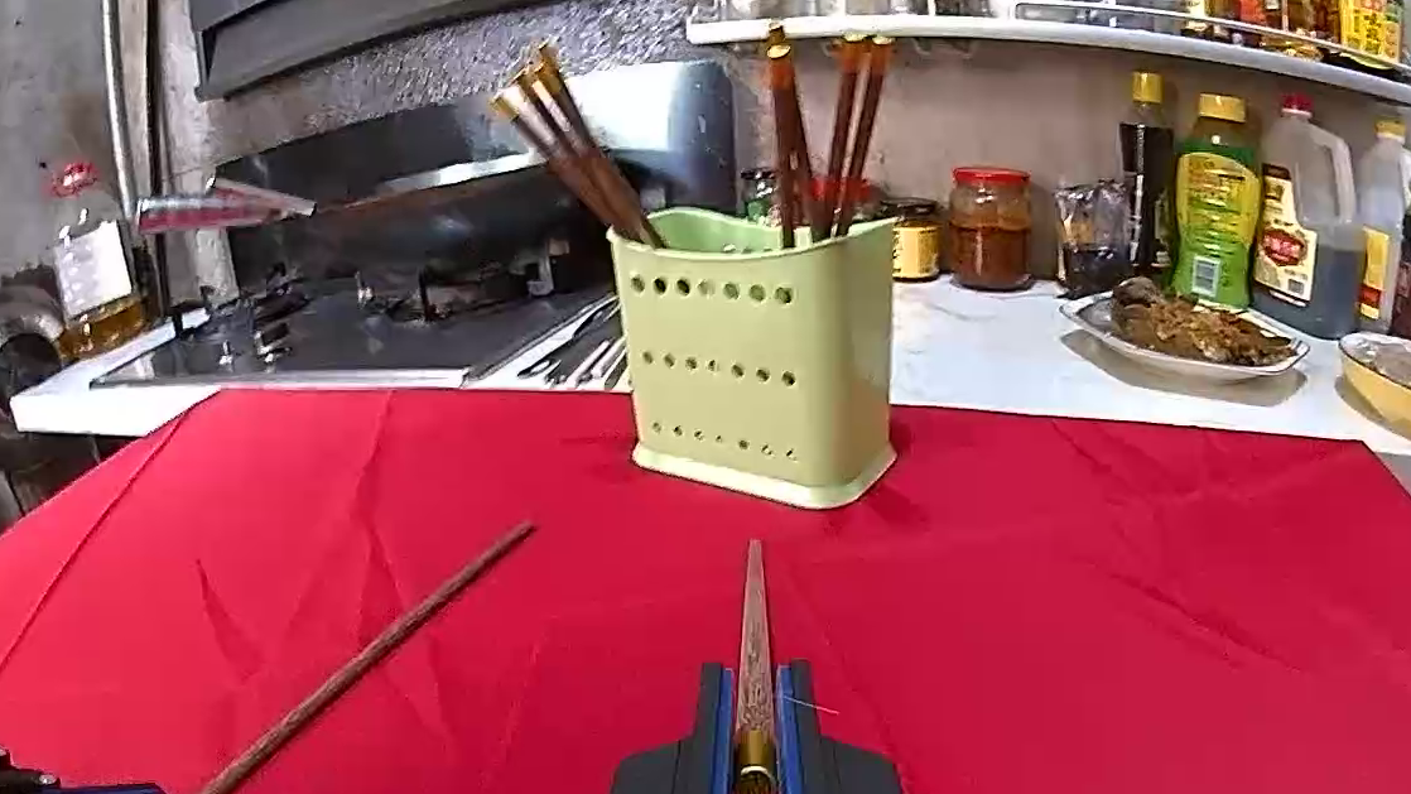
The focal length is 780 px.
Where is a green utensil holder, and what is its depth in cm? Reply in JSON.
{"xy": [757, 347], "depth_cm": 37.3}
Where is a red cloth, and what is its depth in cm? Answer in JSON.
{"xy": [1214, 667], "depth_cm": 26.5}
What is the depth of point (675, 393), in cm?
41.6
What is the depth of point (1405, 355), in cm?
47.9
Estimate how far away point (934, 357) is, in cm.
60.5
